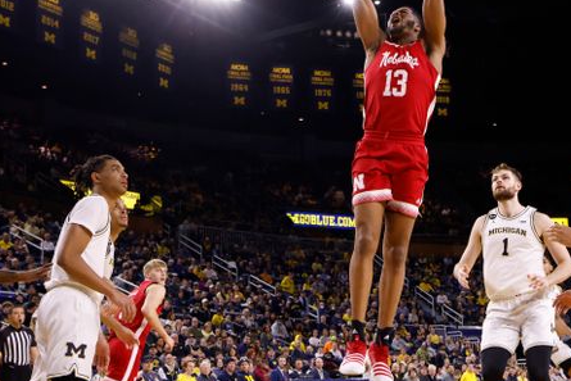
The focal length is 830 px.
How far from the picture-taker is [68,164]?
87.4ft

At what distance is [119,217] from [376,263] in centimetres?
2434

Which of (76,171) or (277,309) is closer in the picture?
(76,171)

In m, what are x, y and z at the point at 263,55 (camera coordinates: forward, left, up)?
(32.18, 0.84, 5.19)

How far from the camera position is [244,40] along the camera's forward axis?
30779 mm

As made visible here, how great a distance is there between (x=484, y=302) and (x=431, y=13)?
2454 cm

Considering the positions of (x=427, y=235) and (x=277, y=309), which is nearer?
(x=277, y=309)

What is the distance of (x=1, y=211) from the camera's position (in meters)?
21.3

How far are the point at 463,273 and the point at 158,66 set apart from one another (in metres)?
23.6

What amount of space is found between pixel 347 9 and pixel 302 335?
39.4ft

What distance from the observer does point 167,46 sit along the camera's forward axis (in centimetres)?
2929

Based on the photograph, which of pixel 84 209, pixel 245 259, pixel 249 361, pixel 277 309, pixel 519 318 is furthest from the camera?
pixel 245 259

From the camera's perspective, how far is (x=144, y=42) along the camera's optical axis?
28191 mm

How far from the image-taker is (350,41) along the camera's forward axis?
3167cm

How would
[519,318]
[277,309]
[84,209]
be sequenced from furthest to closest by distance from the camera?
[277,309]
[519,318]
[84,209]

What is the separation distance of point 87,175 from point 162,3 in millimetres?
22648

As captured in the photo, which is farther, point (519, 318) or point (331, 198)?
point (331, 198)

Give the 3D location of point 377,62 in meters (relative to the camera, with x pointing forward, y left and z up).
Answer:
(5.13, -0.57, 0.79)

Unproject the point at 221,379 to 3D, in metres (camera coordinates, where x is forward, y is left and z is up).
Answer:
(14.88, 1.15, -3.38)

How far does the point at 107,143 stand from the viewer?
28469 millimetres

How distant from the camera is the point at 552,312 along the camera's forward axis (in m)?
6.38

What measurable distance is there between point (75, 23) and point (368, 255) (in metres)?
22.3

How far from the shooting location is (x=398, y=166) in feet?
16.4
